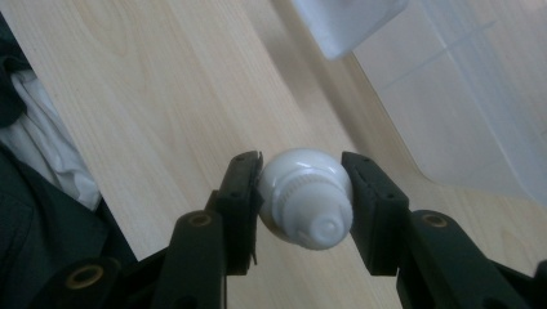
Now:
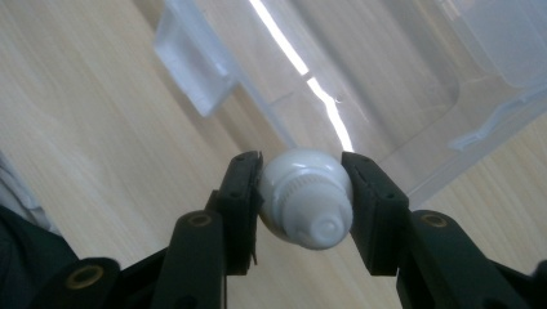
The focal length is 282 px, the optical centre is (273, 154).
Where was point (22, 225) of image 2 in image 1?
[47, 190]
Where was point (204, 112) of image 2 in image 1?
[330, 56]
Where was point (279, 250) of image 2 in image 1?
hidden
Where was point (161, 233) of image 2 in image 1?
hidden
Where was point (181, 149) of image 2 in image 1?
[266, 112]
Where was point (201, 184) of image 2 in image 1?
hidden
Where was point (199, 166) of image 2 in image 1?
[286, 135]
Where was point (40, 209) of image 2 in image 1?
[70, 173]
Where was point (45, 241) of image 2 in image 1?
[72, 212]
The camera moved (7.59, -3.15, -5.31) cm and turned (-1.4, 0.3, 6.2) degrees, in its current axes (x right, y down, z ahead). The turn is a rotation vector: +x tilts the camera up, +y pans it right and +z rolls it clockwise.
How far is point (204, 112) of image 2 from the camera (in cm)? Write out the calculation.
In image 1: (330, 56)
Lens distortion: small
Without the rotation = (330, 56) rotated by (1.4, -0.3, -6.2) degrees = (318, 43)
Shift in x = 318 − 204 = 114 px
Pixels from centre = 318 − 273 = 45 px
Depth = (focal length × move right − pixels from centre × move ahead) / shift = (282 × 7.59 − 45 × (-5.31)) / 114 = (2140.38 − (-238.95)) / 114 = 2379.33 / 114 = 20.9 cm
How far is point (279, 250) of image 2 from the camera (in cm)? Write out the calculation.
In image 1: hidden, so can't triangulate
Depth by eye ≈ 26.5 cm
